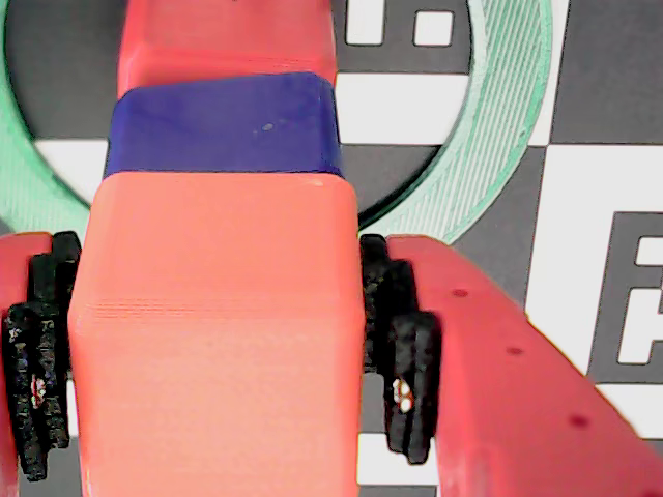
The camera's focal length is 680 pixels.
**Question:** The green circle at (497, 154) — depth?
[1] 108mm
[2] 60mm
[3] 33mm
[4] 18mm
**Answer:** 1

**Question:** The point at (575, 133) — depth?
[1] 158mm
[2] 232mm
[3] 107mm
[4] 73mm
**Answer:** 3

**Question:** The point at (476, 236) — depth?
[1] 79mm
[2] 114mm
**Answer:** 2

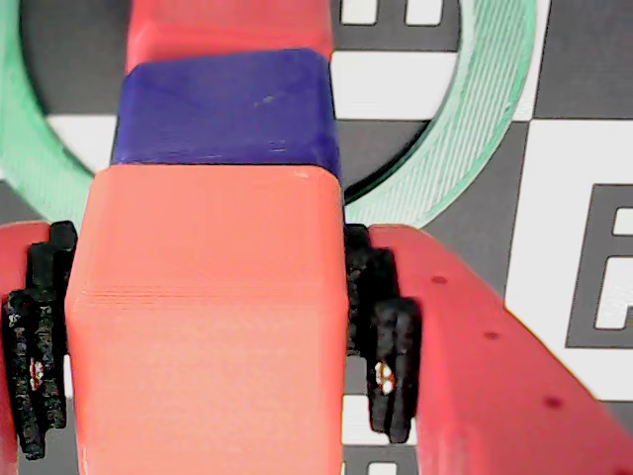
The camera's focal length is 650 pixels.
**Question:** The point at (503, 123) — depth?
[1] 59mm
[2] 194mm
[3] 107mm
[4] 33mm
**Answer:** 3

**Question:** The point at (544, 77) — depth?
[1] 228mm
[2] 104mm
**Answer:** 2

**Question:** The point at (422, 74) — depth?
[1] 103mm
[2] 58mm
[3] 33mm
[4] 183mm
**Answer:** 1

